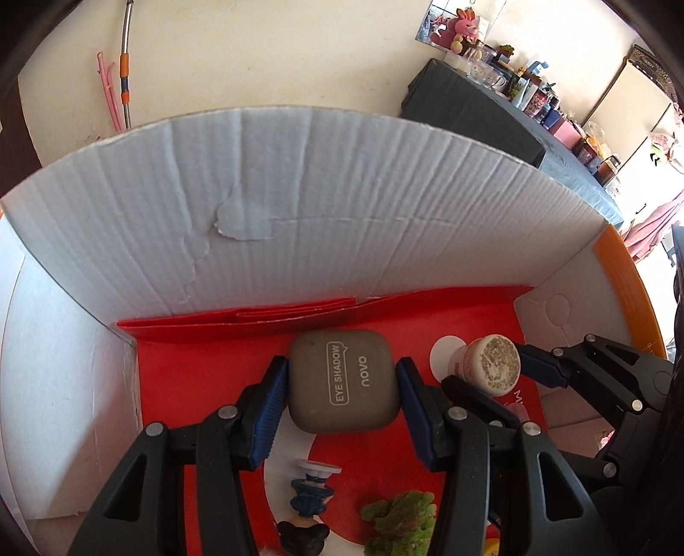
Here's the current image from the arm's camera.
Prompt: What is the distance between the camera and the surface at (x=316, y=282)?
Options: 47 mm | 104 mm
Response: 104 mm

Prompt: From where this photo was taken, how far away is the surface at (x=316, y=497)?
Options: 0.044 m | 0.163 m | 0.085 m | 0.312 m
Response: 0.085 m

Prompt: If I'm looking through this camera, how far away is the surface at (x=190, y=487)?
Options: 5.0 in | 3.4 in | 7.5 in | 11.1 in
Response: 3.4 in

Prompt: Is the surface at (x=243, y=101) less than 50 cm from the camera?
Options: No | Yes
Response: No

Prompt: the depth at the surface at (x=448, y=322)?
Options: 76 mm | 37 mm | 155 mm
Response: 155 mm

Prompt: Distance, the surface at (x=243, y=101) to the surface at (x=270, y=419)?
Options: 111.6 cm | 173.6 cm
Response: 111.6 cm

